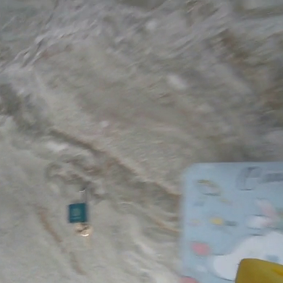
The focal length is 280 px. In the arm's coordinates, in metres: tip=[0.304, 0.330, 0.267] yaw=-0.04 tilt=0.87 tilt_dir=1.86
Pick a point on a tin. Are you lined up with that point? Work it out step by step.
Tin: at (257, 226)
Going straight down, the gripper lands at: (181, 272)
Gap right in the picture ≈ 0.067 m
Gap up in the picture ≈ 0.036 m
Picture right, in the arm's axes = (cos(yaw), sin(yaw)) = (cos(-0.04), sin(-0.04)) = (0.999, -0.040)
Picture up, in the arm's axes = (-sin(yaw), cos(yaw)) = (0.040, 0.999)
Move = gap right · picture right + gap up · picture up = 0.067 · (0.999, -0.040) + 0.036 · (0.040, 0.999) = (0.068, 0.033) m
New position = tip + move = (0.304, 0.330) + (0.068, 0.033) = (0.372, 0.363) m
Distance to move = √(0.068² + 0.033²) = 0.076 m
Lined up (within 0.02 m)? 0.076 ≥ 0.02, so no
